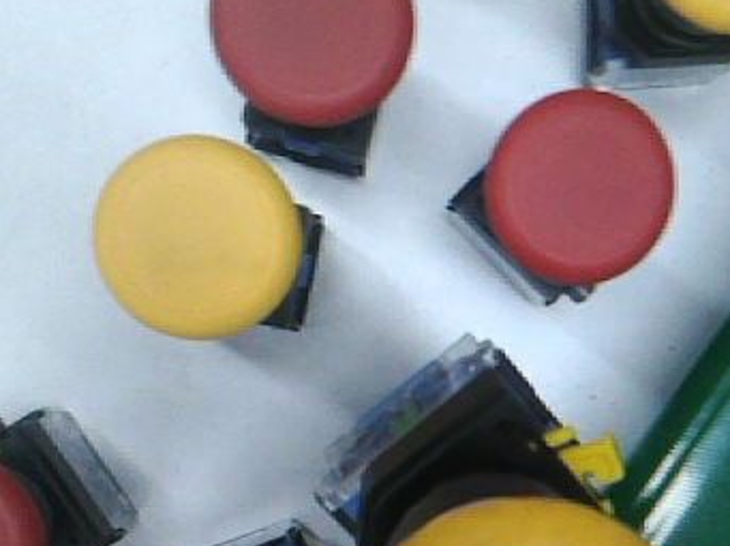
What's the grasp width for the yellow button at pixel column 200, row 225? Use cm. About 3.8 centimetres across.
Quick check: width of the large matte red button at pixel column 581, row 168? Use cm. Looks like 3.8 centimetres.
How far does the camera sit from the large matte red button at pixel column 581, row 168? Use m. It's about 0.209 metres away.
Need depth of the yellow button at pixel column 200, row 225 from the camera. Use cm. Somewhere near 19.9 centimetres.
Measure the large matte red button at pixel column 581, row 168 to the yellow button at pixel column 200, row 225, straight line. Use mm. Roughly 75 millimetres.
